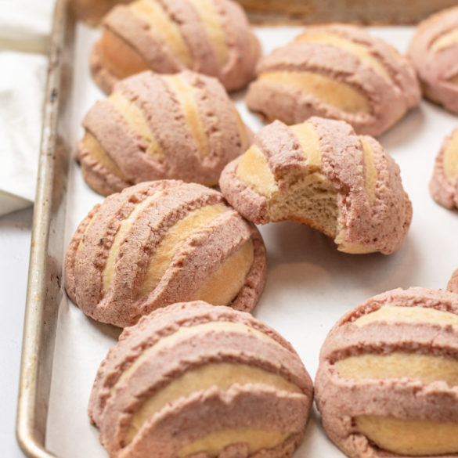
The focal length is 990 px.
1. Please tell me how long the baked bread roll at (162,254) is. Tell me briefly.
9.2 cm, roughly.
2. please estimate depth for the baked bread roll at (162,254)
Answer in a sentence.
It's roughly 45.5 cm from the lens.
